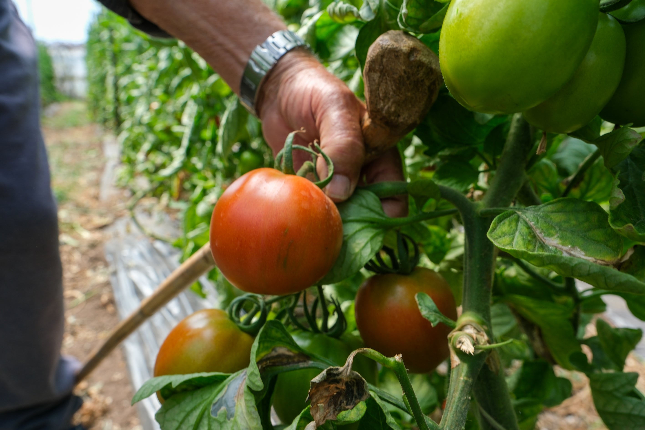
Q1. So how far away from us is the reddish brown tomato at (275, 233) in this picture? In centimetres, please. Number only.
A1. 32.9

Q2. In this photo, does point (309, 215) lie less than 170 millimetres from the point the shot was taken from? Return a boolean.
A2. False

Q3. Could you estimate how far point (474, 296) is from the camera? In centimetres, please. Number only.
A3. 34.6

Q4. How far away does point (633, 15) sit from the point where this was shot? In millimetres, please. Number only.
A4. 261

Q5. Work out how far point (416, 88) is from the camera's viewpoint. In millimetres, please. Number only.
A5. 346

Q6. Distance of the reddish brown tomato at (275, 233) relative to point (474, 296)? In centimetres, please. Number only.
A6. 12.3

